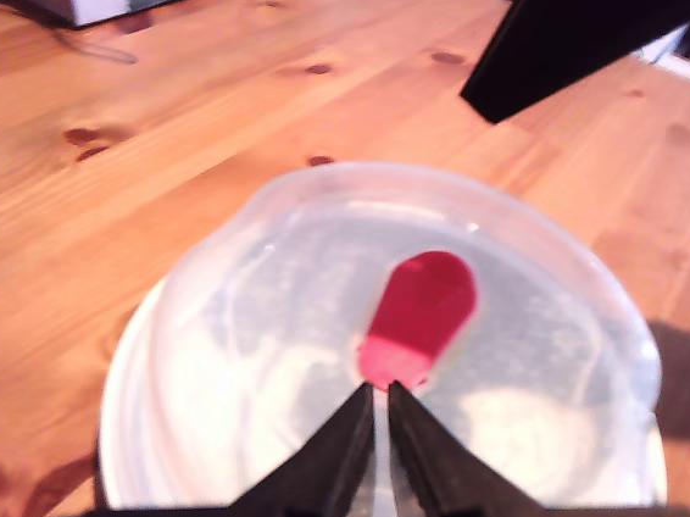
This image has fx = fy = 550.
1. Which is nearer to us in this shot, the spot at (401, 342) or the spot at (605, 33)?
the spot at (605, 33)
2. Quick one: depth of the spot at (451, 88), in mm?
approximately 407 mm
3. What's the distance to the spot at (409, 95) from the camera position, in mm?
approximately 391 mm
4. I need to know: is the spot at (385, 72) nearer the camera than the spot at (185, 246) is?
no
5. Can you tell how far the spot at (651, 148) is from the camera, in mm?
approximately 387 mm
